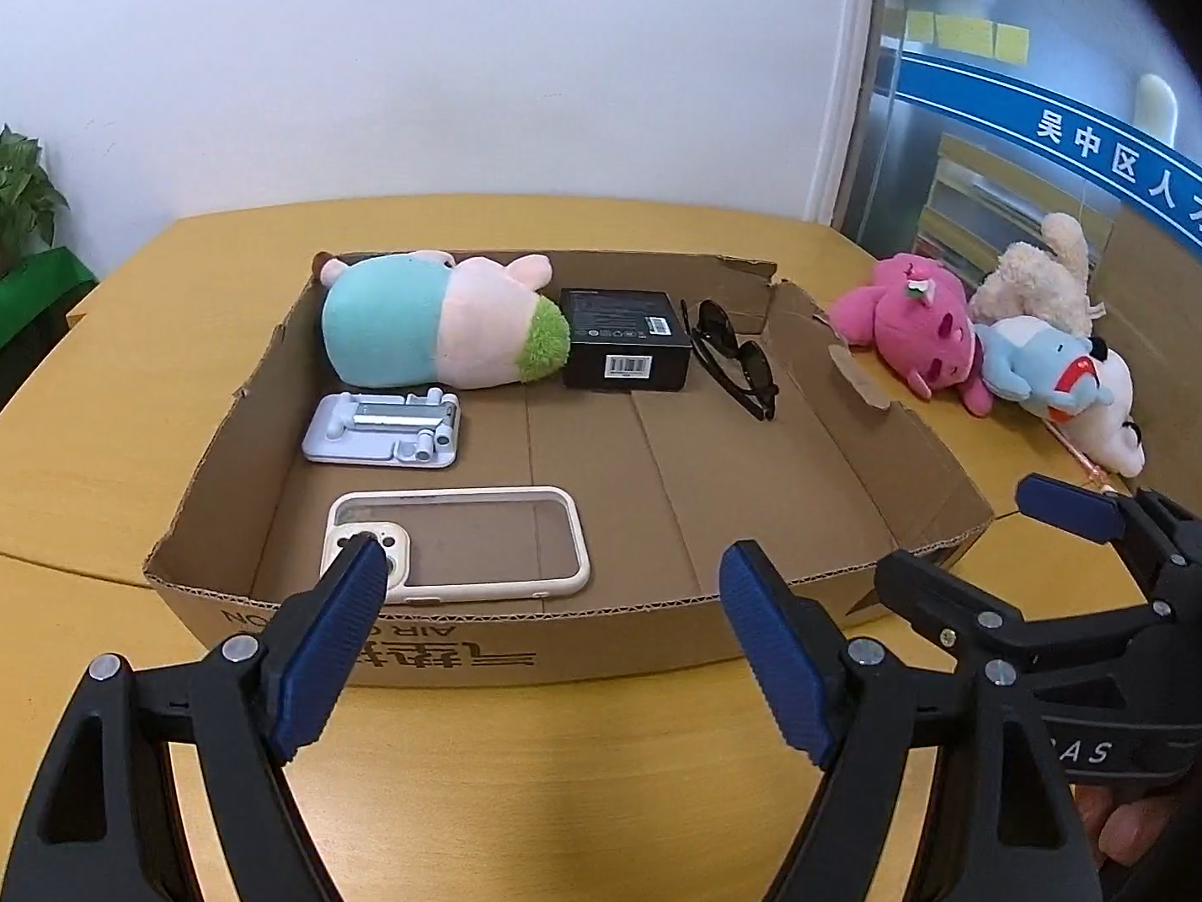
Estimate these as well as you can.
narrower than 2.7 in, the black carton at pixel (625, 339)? no
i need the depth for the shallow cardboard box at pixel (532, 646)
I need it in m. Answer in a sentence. Relative to the camera, the shallow cardboard box at pixel (532, 646) sits at a depth of 0.195 m.
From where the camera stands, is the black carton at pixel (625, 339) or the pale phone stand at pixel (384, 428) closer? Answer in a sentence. Weighing the black carton at pixel (625, 339) against the pale phone stand at pixel (384, 428) for camera distance, the nearer is the pale phone stand.
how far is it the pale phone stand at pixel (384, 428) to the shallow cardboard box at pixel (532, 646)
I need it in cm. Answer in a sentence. Measured in 3D, the distance from the pale phone stand at pixel (384, 428) to the shallow cardboard box at pixel (532, 646) is 19.7 cm.
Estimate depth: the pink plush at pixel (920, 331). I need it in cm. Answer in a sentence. Looking through the camera, the pink plush at pixel (920, 331) is about 44.0 cm away.
